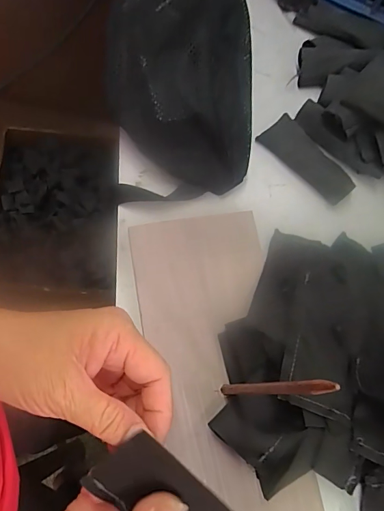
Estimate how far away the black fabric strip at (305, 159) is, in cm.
39.9
